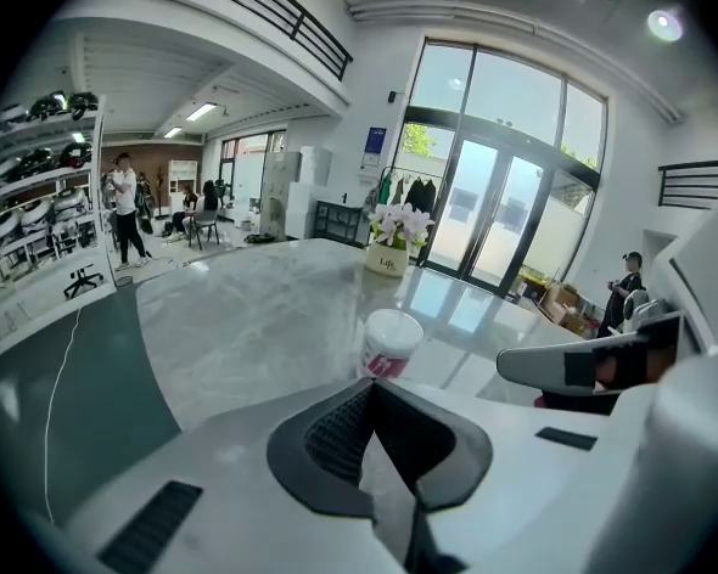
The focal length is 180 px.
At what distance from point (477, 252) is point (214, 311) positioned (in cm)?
333.4

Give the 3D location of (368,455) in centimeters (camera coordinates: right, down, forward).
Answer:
(0.6, 14.7, 12.7)

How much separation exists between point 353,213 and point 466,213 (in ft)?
6.090

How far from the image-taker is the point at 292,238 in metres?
3.246

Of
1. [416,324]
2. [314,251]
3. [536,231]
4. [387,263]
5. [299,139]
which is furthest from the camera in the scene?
[299,139]

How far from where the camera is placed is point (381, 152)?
2561mm

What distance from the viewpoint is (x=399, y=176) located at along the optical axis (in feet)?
8.716

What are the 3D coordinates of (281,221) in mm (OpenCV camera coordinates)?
(-1445, -1212, 3227)

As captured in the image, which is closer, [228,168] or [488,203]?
[488,203]

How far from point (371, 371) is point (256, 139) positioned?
18.762ft

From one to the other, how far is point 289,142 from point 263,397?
4.522 meters

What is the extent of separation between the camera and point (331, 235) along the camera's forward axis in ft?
10.599

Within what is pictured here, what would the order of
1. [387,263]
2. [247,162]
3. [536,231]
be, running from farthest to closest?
1. [247,162]
2. [536,231]
3. [387,263]

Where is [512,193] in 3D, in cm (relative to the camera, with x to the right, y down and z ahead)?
(237.4, -147.6, 215.6)

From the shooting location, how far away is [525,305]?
2.141 meters

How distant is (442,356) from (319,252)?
45.3cm

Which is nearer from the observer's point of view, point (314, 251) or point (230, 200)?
point (314, 251)

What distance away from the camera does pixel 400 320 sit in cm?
18.1

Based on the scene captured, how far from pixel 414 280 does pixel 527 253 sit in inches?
125.20

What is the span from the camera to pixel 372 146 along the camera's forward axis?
257.2 cm

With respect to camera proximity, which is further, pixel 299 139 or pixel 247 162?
pixel 247 162

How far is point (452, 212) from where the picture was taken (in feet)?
8.823

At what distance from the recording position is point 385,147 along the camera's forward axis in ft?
8.250
